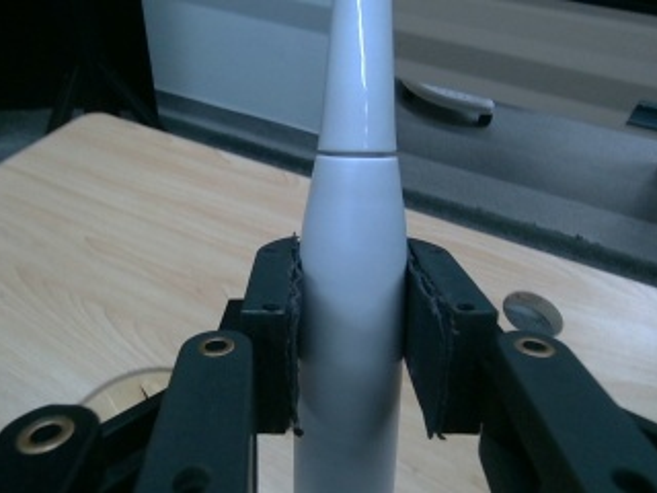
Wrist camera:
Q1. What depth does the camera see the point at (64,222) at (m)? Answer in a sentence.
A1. The point at (64,222) has a depth from the camera of 0.410 m.

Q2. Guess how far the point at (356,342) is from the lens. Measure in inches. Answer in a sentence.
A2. The point at (356,342) has a depth from the camera of 3.6 in.

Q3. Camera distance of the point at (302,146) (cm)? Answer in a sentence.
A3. From the lens, the point at (302,146) is about 159.5 cm away.

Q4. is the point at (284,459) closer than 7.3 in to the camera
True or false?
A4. False.

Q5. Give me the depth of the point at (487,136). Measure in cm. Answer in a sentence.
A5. From where the picture was taken, the point at (487,136) is about 179.7 cm away.

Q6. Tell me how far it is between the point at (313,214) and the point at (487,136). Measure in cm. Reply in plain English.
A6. Straight-line distance, the point at (313,214) to the point at (487,136): 187.0 cm.

